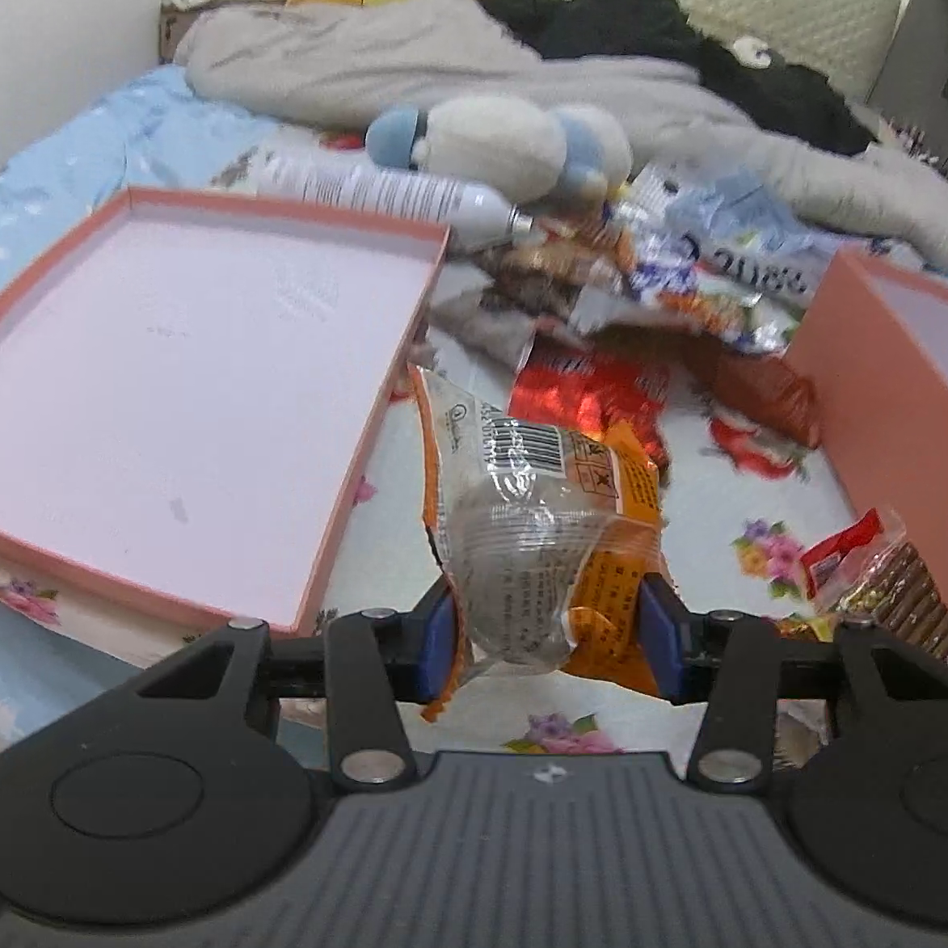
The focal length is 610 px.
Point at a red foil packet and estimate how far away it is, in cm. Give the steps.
Position in the image: (575, 389)
Opposite edges: (523, 366), (658, 418)
Apparent size = sqrt((658 - 523)**2 + (418 - 366)**2) = 145 px
Actual size ~ 9.3 cm
Depth = focal length * actual size / apparent size = 610 * 9.3 / 145 = 39.1 cm
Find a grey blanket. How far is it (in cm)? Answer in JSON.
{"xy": [313, 64], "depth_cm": 67.3}
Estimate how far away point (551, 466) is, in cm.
15.6
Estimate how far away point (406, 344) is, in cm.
36.6
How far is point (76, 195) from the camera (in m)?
0.448
